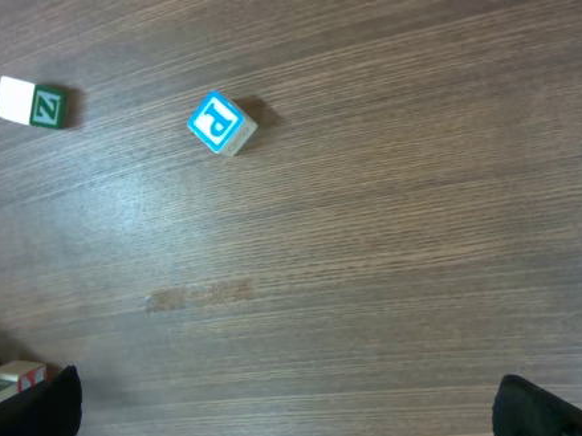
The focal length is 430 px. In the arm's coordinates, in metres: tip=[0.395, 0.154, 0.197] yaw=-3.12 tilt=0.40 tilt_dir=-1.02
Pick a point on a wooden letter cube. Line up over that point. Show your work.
Wooden letter cube: pixel (222, 125)
Going straight down, the gripper lands at: (351, 263)
Offset right in the image ≈ -0.082 m
Offset up in the image ≈ 0.091 m
Image right, in the arm's axes = (cos(yaw), sin(yaw)) = (cos(-3.12), sin(-3.12)) = (-1.000, -0.022)
Image up, in the arm's axes = (-sin(yaw), cos(yaw)) = (0.022, -1.000)
Move = offset right · image right + offset up · image up = -0.082 · (-1.000, -0.022) + 0.091 · (0.022, -1.000) = (0.084, -0.089) m
Goal = tip + move = (0.395, 0.154) + (0.084, -0.089) = (0.479, 0.065) m
Length of the move = √(0.084² + (-0.089)²) = 0.122 m
Already lined up (within 0.02 m)? 0.122 ≥ 0.02, so no
